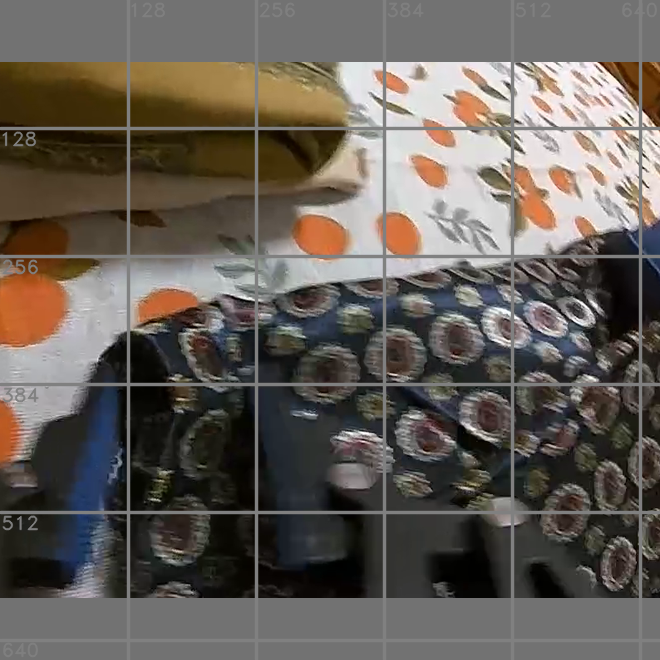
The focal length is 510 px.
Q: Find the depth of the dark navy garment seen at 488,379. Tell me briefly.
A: Maybe 146 millimeters.
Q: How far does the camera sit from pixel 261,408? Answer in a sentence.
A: I'd estimate 102 millimeters.
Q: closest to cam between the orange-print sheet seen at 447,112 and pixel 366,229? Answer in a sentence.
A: That would be pixel 366,229.
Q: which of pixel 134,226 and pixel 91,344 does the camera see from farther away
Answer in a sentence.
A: Pixel 134,226 is the farther one.
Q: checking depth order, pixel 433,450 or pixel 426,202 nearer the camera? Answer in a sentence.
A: The nearer one is pixel 433,450.
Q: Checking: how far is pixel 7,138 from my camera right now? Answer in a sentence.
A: That's 108 millimeters.
